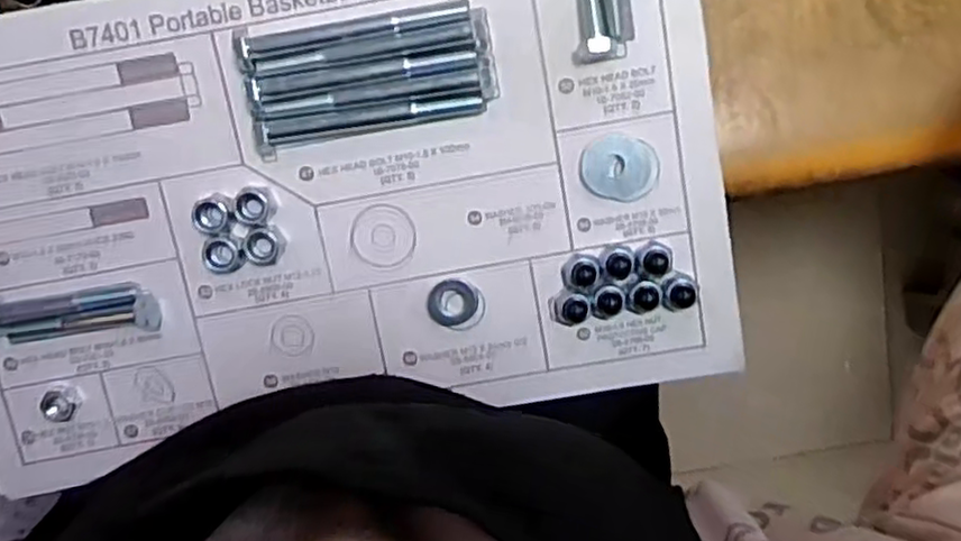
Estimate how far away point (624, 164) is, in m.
0.359
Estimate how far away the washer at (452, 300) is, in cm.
37.7
